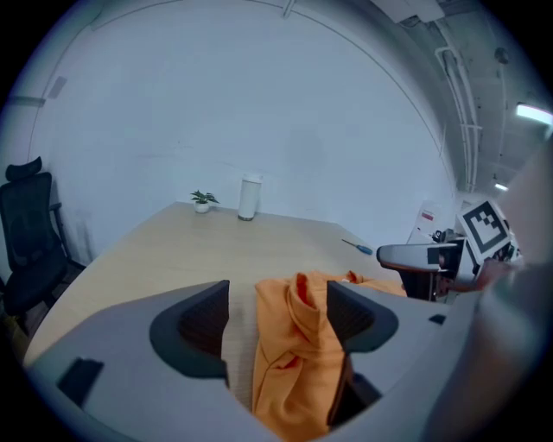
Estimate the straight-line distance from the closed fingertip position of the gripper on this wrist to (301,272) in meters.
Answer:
0.226

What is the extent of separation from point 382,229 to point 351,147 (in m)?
0.882

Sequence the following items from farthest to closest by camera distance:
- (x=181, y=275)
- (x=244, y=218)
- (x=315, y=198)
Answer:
(x=315, y=198)
(x=244, y=218)
(x=181, y=275)

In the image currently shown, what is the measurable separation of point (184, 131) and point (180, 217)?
401mm

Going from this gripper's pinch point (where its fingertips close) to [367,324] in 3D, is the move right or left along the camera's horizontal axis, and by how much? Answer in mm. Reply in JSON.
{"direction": "right", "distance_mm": 34}

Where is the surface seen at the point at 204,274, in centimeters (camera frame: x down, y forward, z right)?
(11.1, 23.2, -15.0)

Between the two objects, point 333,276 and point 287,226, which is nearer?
point 333,276

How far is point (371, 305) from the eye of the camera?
48 millimetres

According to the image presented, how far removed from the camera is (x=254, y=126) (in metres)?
0.531

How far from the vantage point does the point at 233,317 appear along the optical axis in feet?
0.552

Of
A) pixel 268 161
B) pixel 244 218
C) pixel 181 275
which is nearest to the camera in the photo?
pixel 181 275

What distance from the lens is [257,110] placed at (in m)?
0.504

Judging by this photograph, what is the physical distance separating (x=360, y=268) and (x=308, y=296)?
11.03 inches

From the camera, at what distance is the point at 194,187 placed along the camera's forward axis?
56.0 centimetres

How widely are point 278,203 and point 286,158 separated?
0.786ft

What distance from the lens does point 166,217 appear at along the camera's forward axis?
0.389 metres

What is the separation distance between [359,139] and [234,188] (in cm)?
83.2

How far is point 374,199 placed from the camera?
35.79 inches

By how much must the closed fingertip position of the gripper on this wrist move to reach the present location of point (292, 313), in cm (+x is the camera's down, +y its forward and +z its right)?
(9.5, 7.0, 1.3)

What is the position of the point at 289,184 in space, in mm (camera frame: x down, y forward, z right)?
(-193, 683, 59)

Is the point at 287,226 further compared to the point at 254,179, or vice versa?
the point at 287,226

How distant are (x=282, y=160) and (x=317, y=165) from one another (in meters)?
0.208

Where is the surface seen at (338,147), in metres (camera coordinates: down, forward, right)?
(-0.431, 0.673, 0.349)

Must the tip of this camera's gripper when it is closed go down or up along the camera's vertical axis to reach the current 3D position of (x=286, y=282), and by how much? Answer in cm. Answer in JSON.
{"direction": "down", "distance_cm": 6.8}

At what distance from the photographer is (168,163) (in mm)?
482

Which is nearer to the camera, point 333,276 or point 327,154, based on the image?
point 333,276

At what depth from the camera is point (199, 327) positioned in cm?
4.8
